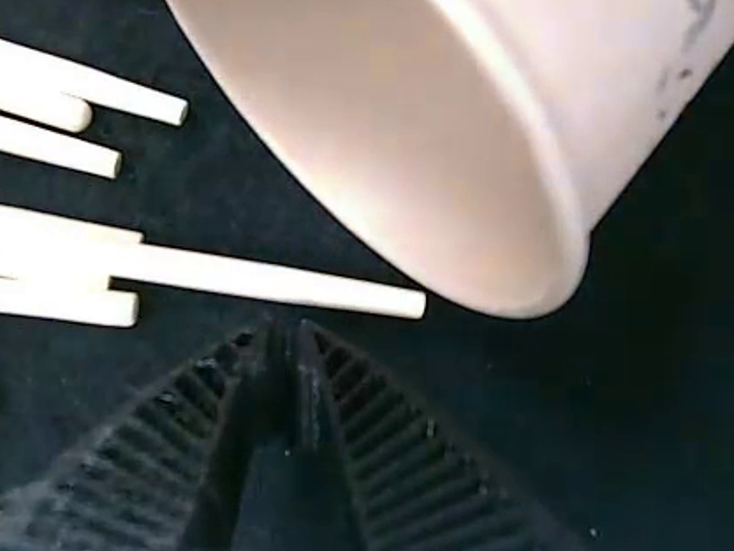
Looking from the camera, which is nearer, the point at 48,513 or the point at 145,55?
the point at 48,513

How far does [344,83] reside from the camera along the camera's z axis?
128mm

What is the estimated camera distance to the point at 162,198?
0.134 metres

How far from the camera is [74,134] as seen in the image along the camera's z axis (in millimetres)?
133

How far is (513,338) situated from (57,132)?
8.5cm

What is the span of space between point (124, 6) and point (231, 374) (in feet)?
0.216

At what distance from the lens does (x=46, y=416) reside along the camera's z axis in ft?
0.438

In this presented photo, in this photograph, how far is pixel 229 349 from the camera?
122 millimetres

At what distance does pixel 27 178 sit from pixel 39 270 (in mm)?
16

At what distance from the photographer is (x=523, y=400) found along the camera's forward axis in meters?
0.140

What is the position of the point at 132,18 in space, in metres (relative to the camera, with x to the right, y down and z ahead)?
(-0.040, -0.044, 0.133)

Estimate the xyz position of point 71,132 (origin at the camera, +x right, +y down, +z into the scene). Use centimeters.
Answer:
(-5.0, -2.4, 13.3)

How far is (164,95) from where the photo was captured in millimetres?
133

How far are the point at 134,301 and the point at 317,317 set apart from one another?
3.1 centimetres

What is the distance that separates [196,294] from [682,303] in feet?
0.274

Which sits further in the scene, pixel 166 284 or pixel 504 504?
pixel 166 284

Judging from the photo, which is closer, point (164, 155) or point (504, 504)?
point (504, 504)

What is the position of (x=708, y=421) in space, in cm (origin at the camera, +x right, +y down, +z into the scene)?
(5.8, 2.5, 14.1)

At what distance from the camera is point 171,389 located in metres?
0.112

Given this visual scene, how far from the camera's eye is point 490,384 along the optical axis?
0.140 metres

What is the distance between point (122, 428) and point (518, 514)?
0.051 meters
